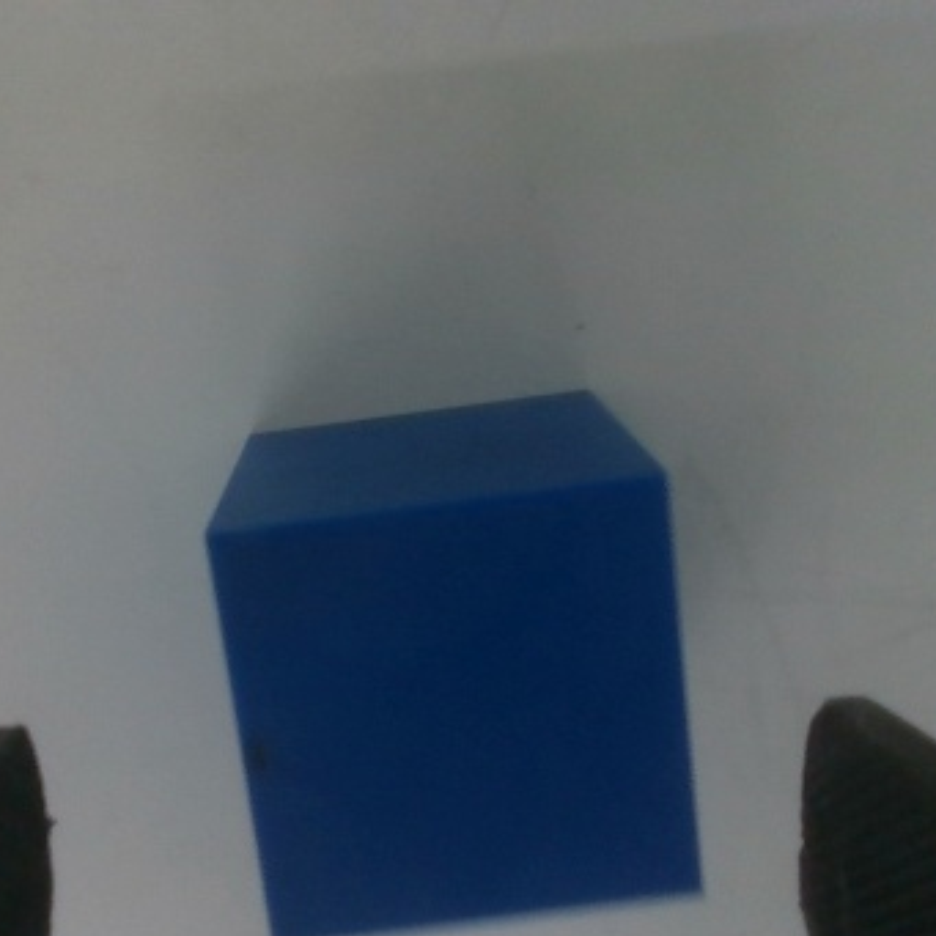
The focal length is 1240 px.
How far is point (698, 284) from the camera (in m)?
0.174
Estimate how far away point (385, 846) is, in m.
0.140
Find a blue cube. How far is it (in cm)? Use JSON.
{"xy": [457, 660], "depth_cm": 13.5}
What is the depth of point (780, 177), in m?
0.171
